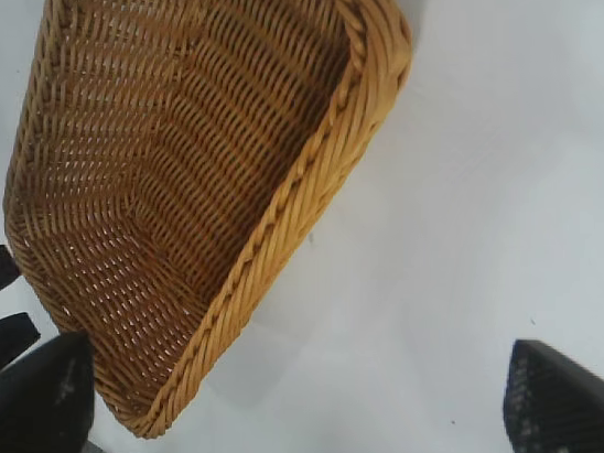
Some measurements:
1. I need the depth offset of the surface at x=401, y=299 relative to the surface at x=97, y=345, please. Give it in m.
-0.05 metres
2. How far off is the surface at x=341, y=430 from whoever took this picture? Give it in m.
0.33 metres
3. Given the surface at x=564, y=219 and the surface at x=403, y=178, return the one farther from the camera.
The surface at x=403, y=178
